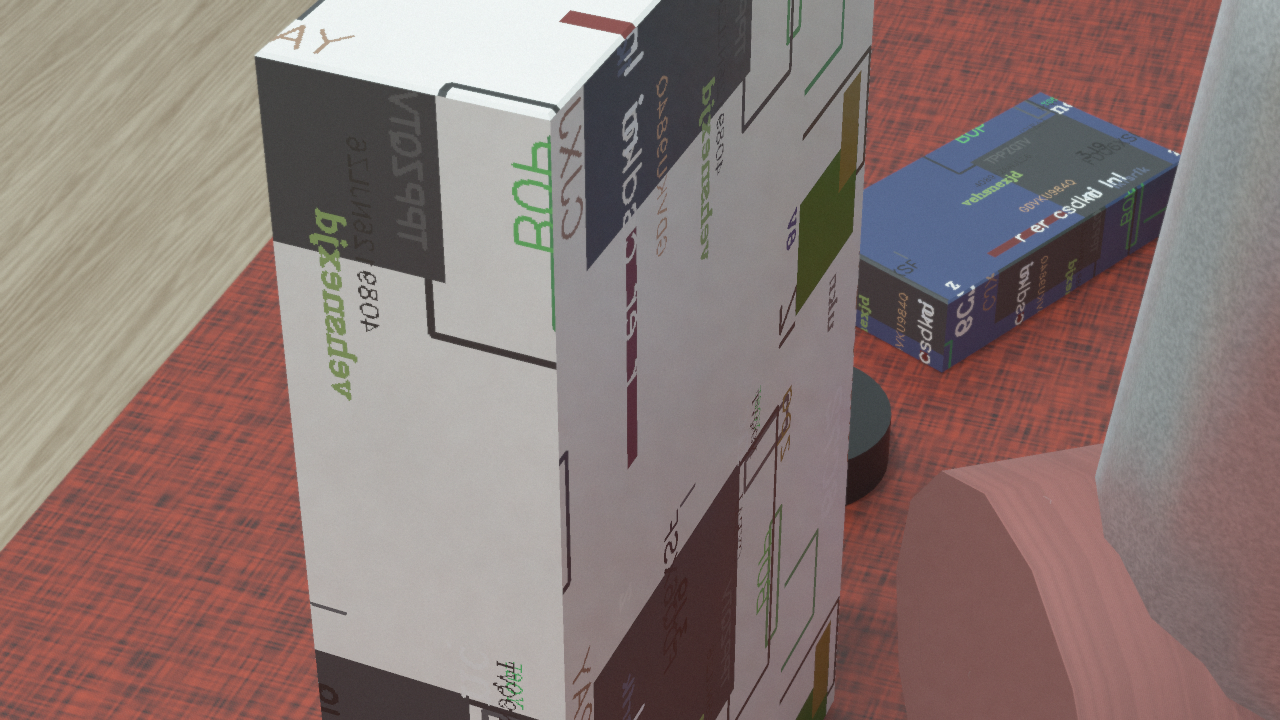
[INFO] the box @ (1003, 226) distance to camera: 90.6 cm.
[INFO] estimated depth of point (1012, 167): 93.9 cm.
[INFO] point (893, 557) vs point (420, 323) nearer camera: Point (420, 323).
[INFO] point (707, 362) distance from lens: 55.9 cm.
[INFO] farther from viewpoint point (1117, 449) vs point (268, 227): Point (268, 227).
